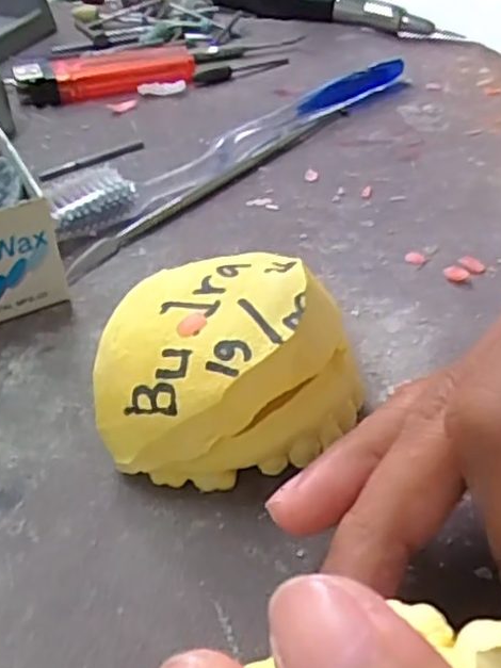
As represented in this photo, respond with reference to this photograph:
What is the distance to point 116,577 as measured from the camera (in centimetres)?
14.6

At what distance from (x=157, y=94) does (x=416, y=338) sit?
0.184 m

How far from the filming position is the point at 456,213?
0.250 metres

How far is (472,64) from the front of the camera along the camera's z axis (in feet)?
1.140

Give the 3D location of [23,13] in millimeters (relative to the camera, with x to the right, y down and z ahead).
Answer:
(-121, -171, 383)

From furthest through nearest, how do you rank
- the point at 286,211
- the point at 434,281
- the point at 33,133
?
the point at 33,133, the point at 286,211, the point at 434,281

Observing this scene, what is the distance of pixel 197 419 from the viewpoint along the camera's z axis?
0.148 meters

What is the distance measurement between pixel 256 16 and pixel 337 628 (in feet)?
1.278

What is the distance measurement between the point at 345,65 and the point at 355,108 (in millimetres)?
62

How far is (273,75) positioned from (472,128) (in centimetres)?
10.0

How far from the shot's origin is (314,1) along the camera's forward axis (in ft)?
1.237

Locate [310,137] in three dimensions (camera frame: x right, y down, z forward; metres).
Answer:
(0.024, -0.079, 0.289)

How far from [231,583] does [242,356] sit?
0.047 metres

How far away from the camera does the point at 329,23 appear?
1.244 ft

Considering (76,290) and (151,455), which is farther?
(76,290)

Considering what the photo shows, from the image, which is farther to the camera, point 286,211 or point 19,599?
point 286,211

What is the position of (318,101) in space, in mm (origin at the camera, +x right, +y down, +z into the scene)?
(28, -97, 303)

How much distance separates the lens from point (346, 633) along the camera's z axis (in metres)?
0.065

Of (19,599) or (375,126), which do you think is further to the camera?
(375,126)

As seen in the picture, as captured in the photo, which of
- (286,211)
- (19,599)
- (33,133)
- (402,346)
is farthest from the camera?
(33,133)

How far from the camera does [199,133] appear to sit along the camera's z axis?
292 millimetres

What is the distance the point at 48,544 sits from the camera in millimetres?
153

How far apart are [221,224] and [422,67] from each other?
0.163 m
